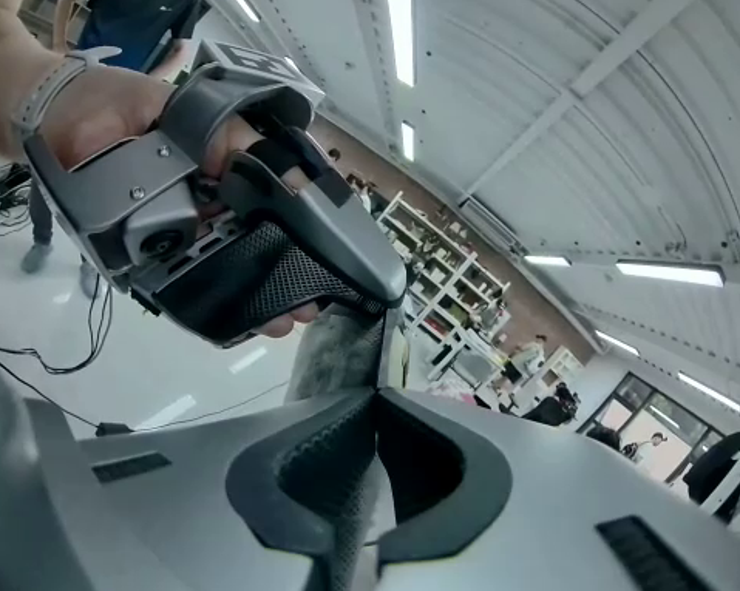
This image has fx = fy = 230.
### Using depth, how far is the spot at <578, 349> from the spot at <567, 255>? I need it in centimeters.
About 255.1 cm.

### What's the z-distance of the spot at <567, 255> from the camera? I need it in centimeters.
It's 275.7 cm away.

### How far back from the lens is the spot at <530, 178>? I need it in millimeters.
It's 2195 mm away.

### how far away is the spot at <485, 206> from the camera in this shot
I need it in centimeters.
I'd say 368.8 cm.

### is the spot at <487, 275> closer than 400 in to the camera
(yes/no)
yes

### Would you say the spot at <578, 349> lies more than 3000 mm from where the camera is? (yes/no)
yes

